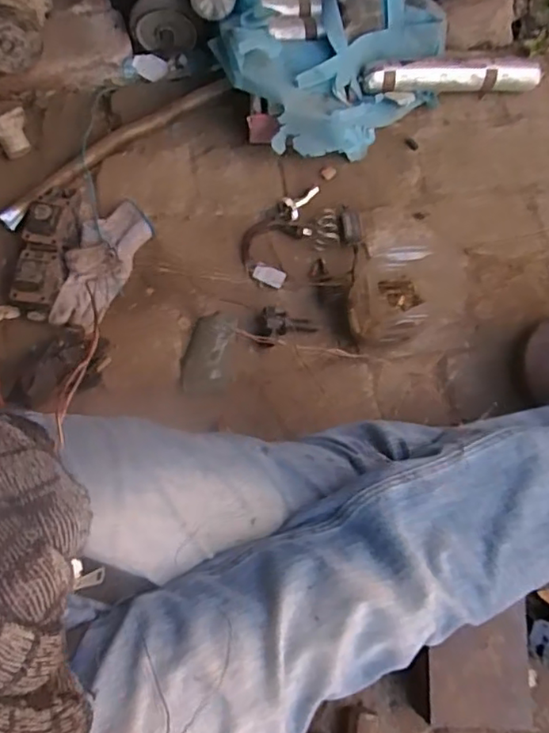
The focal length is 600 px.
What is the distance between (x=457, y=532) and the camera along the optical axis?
56.1 centimetres

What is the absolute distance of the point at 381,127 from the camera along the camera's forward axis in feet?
3.03

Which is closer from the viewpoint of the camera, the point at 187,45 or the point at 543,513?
the point at 543,513

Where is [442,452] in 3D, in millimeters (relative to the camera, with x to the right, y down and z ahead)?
(158, 81, 588)

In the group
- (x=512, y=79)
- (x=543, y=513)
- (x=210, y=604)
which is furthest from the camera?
(x=512, y=79)

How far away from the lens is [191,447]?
1.816 feet

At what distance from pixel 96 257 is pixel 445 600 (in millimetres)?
624

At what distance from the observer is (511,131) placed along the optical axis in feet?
3.10

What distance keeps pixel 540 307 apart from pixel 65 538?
83.9 centimetres

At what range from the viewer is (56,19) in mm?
933

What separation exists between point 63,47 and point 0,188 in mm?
245

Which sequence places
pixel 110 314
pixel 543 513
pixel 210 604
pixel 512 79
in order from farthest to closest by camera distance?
pixel 512 79 → pixel 110 314 → pixel 543 513 → pixel 210 604

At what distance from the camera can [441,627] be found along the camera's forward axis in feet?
1.74

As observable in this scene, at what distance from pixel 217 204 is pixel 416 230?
29.6 centimetres

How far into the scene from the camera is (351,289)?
817 mm

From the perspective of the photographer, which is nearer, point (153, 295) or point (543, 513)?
point (543, 513)

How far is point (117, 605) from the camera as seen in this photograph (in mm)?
491

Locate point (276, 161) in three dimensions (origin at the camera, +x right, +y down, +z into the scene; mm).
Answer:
(-1, -311, 911)

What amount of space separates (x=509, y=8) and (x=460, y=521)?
0.85 m

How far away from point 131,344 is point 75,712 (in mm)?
682

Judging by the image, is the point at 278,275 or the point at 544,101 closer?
the point at 278,275

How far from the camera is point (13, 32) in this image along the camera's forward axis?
0.83 meters

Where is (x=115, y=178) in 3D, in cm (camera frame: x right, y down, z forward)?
(-24.3, -28.4, 89.2)
